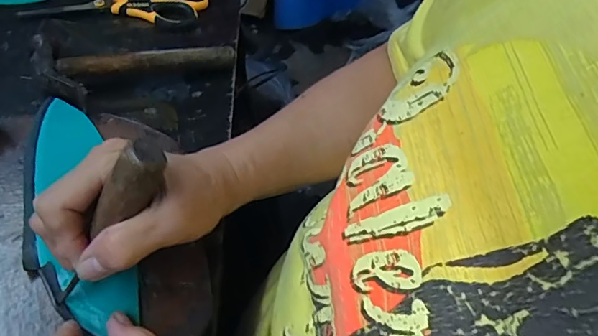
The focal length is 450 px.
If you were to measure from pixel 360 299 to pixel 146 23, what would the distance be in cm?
39.5

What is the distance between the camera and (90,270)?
0.728 feet

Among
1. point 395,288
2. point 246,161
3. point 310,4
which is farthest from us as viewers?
point 310,4

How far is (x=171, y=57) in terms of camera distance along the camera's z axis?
41.2 centimetres

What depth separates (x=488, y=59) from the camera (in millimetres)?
199

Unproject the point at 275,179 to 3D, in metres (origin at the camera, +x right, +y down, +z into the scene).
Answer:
(-0.017, 0.007, 0.305)

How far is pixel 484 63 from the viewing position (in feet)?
0.655

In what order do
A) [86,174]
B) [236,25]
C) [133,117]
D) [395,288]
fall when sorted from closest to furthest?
1. [395,288]
2. [86,174]
3. [133,117]
4. [236,25]

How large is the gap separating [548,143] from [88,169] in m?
0.203

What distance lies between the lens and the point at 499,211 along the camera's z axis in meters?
0.172

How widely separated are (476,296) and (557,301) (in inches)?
1.02

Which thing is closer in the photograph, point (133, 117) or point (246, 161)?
point (246, 161)

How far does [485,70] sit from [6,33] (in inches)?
17.72

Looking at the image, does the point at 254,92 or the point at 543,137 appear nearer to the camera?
the point at 543,137

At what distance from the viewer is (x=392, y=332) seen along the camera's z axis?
18.6 centimetres

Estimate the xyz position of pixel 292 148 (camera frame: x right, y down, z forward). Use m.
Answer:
(-0.006, -0.014, 0.309)

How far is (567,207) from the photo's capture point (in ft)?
0.509

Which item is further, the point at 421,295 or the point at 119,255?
the point at 119,255

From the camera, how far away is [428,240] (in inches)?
7.51

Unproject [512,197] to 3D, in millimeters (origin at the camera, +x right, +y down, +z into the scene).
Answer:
(73, 10, 171)

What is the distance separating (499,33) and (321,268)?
0.140 meters

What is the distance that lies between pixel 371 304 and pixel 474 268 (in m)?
0.051

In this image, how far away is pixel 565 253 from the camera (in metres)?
0.149
